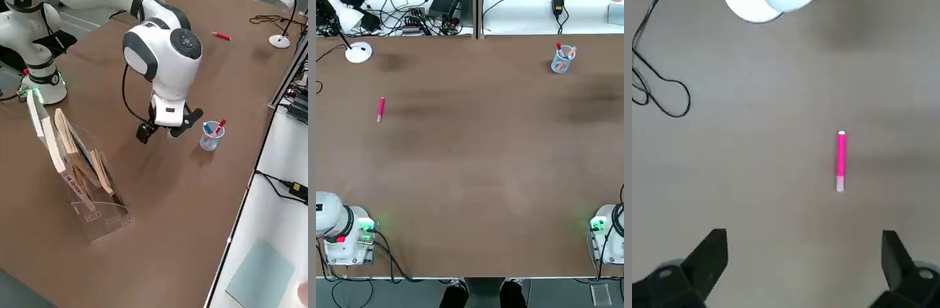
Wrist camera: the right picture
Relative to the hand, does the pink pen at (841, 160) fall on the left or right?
Going by the photo, right.
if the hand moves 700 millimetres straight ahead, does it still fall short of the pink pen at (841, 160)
No
